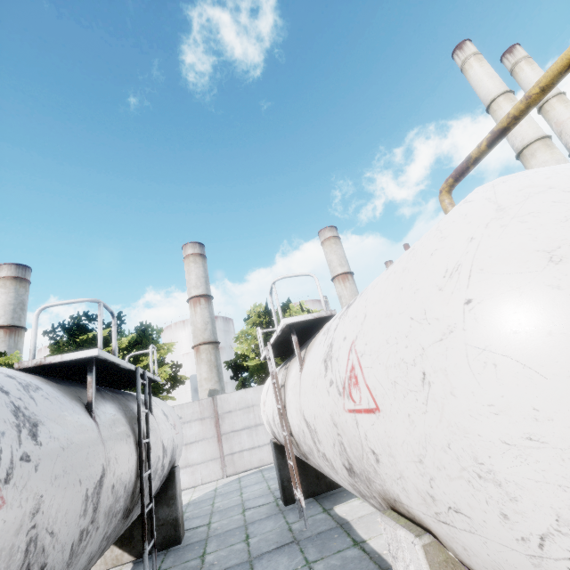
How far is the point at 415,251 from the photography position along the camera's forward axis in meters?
2.22

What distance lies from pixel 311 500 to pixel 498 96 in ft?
121

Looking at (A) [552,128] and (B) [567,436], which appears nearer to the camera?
(B) [567,436]

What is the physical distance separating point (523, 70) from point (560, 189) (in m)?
44.8

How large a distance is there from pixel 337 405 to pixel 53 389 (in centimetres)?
348

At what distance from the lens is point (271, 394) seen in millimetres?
7926

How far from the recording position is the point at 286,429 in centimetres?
556

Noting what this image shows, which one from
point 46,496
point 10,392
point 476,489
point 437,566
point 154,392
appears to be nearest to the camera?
point 476,489

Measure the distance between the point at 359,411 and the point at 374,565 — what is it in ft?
14.0

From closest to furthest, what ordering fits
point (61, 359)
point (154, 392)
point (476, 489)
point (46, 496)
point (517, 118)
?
point (476, 489) < point (517, 118) < point (46, 496) < point (61, 359) < point (154, 392)

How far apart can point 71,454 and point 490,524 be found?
3.69 m

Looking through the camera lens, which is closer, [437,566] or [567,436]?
[567,436]

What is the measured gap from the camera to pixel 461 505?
1527 millimetres

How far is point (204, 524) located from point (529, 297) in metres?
10.5

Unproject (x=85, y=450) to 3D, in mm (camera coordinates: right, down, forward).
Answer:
(-2312, 1919, 3311)

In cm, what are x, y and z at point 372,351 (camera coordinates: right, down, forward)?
(70, 53, 228)

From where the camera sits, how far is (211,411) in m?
14.8

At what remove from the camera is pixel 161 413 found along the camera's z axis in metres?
7.81

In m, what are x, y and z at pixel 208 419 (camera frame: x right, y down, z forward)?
(-3.90, 6.87, 14.61)

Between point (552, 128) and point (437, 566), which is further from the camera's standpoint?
point (552, 128)

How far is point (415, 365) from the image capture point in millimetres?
1715

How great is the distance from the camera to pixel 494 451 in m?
1.31

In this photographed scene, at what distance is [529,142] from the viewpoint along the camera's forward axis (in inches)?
993
